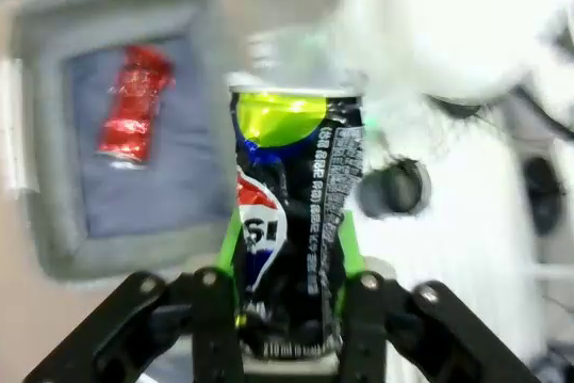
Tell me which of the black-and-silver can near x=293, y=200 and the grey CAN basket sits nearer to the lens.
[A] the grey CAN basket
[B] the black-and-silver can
[B] the black-and-silver can

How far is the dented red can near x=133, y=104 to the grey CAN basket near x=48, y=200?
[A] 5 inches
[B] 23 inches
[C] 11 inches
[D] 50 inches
[A] 5 inches

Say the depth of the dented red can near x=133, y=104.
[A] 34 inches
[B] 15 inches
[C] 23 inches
[B] 15 inches

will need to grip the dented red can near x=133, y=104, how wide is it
2 inches

